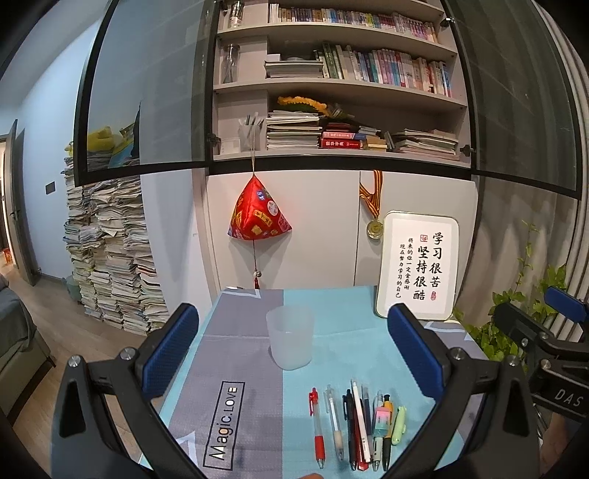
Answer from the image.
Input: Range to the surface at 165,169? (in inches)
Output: 18.6
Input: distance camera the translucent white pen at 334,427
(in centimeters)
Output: 22.7
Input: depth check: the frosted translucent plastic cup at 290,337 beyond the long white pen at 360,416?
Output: Yes
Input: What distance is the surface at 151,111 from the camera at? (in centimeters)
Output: 45.6
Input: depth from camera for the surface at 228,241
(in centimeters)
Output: 78.8
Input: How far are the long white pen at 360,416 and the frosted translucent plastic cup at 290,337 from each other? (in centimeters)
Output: 16.0
